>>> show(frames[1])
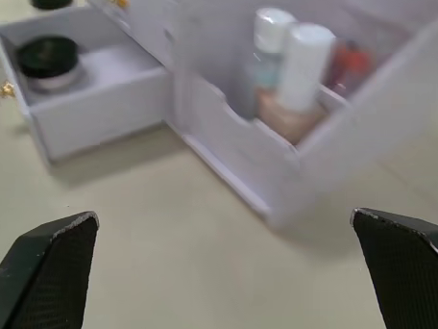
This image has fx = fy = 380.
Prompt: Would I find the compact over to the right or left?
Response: left

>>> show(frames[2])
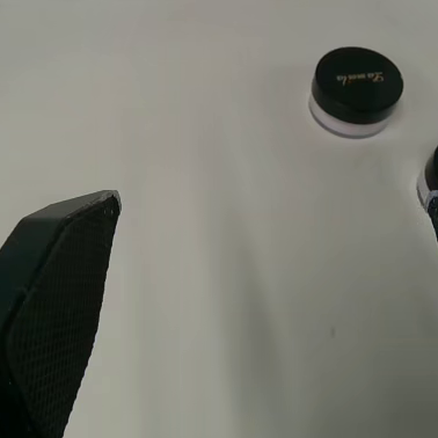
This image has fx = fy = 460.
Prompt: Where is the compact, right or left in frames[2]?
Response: right

